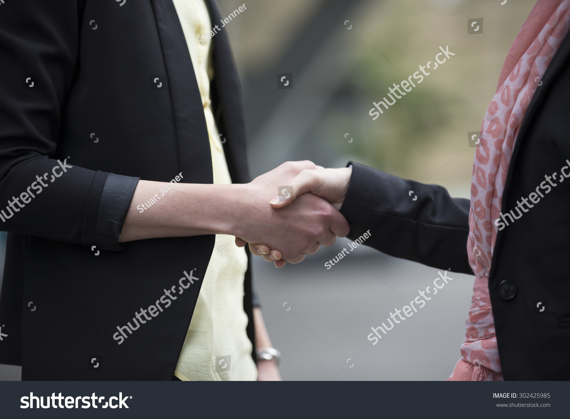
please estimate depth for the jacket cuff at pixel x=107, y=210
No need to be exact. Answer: 74 cm.
